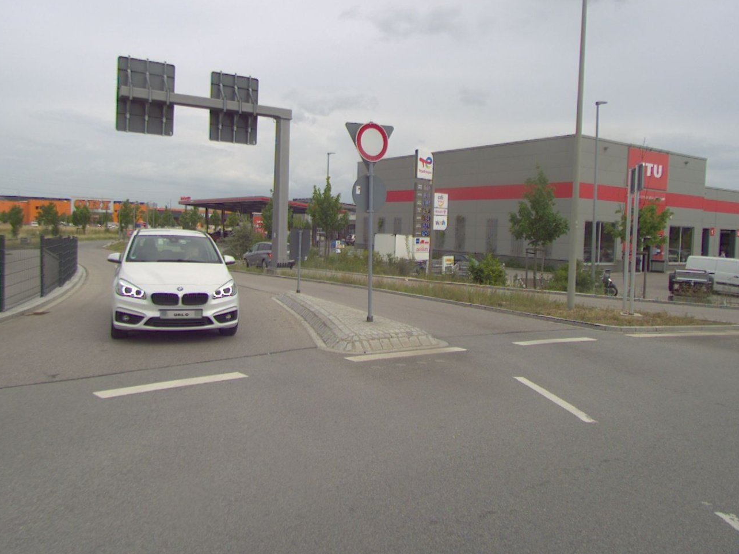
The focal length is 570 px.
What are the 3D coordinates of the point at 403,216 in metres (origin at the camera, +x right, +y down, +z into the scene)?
(3.12, -5.41, 52.97)

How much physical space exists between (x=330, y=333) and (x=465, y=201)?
39953 millimetres

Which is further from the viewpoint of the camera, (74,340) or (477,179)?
(477,179)

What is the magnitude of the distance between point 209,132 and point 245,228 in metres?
20.1

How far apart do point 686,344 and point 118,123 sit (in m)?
21.6

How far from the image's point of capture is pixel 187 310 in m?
7.49

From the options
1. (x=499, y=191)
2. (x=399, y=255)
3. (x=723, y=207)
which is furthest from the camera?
(x=723, y=207)

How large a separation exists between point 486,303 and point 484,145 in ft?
110

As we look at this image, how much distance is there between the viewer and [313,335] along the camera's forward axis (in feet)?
27.6

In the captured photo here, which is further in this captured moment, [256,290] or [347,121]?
[256,290]

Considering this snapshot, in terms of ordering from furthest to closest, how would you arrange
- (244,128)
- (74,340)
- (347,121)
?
(244,128)
(347,121)
(74,340)

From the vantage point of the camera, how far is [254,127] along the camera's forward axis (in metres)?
26.0

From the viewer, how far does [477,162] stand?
4573 centimetres

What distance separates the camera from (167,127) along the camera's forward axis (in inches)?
935

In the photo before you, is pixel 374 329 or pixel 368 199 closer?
pixel 374 329

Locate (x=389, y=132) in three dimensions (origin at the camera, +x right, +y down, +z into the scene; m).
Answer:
(0.31, -2.20, 9.01)

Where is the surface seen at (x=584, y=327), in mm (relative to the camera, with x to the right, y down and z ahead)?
(3709, 835, 10360)

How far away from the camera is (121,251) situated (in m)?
8.66

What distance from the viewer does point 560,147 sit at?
1567 inches

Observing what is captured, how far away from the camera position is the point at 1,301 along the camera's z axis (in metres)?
10.8

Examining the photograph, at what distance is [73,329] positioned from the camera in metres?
8.05

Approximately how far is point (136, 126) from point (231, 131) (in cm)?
416

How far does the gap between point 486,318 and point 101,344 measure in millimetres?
7062
